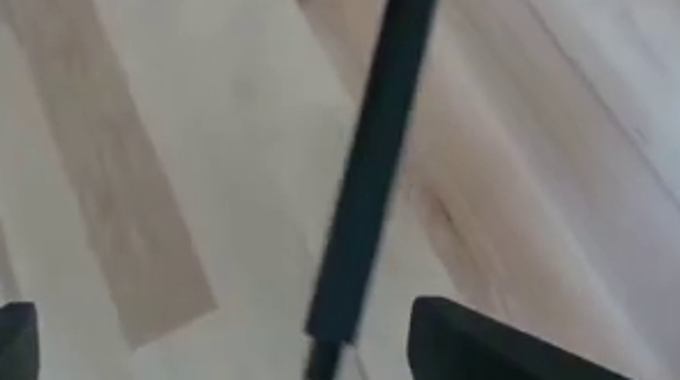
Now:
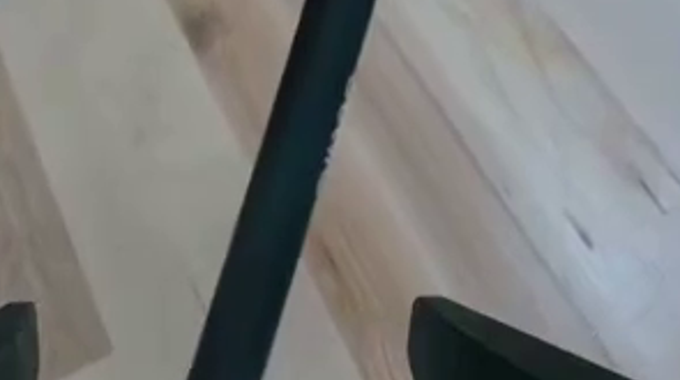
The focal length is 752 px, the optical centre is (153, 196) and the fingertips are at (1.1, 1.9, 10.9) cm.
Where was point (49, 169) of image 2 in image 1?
[150, 126]
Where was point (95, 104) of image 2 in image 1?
[196, 60]
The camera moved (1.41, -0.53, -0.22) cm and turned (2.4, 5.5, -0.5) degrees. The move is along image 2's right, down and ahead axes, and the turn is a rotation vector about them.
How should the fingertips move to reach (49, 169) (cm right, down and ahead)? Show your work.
In image 1: (150, 126)
Lens distortion: small
Corrected for the turn = (150, 126) rotated by (-2.4, -5.5, 0.5) degrees = (78, 157)
Shift in x = 78 - 49 = 29 px
Pixels from centre = 78 - 153 = -75 px
Depth = (focal length × move right - pixels from centre × move ahead) / shift = (752 × 1.41 - (-75) × (-0.22)) / 29 = (1060.32 - 16.5) / 29 = 1043.82 / 29 = 36.0 cm
Right of the camera = (x - centre x) × depth / focal length = (49 - 153) × 36.0 / 752 = -5.0 cm
Down from the camera = (y - centre y) × depth / focal length = (169 - 196) × 36.0 / 752 = -1.3 cm
From the fingertips = (right, down, depth) - fingertips = (-5.0, -1.3, 36.0) - (1.1, 1.9, 10.9) = (-6.1, -3.2, 25.1) cm
Would closing now pinch that exact spot? no
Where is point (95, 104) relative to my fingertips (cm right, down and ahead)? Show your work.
In image 1: (196, 60)
Lens distortion: small
Corrected for the turn = (196, 60) rotated by (-2.4, -5.5, 0.5) degrees = (125, 93)
Shift in x = 125 - 95 = 30 px
Pixels from centre = 125 - 153 = -28 px
Depth = (focal length × move right - pixels from centre × move ahead) / shift = (752 × 1.41 - (-28) × (-0.22)) / 30 = (1060.32 - 6.16) / 30 = 1054.16 / 30 = 35.1 cm
Right of the camera = (x - centre x) × depth / focal length = (95 - 153) × 35.1 / 752 = -2.7 cm
Down from the camera = (y - centre y) × depth / focal length = (104 - 196) × 35.1 / 752 = -4.3 cm
From the fingertips = (right, down, depth) - fingertips = (-2.7, -4.3, 35.1) - (1.1, 1.9, 10.9) = (-3.8, -6.2, 24.2) cm
Would closing now pinch that exact spot? no
